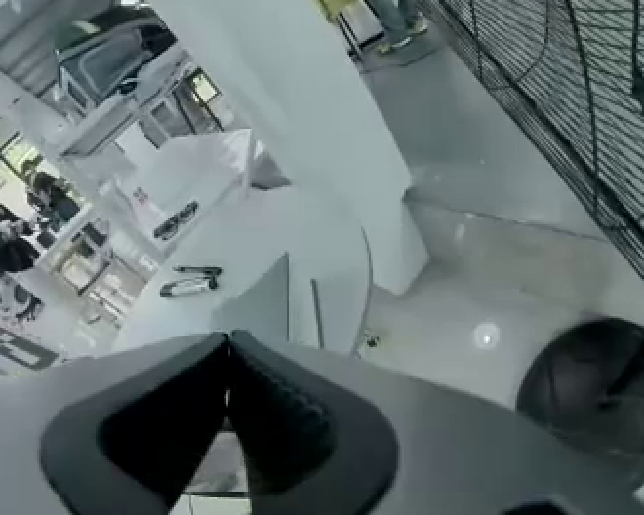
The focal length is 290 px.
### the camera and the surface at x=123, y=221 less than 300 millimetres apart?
Nope.

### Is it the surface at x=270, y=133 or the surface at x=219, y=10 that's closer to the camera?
The surface at x=219, y=10.

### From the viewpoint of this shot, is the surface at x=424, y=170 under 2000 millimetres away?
Yep.

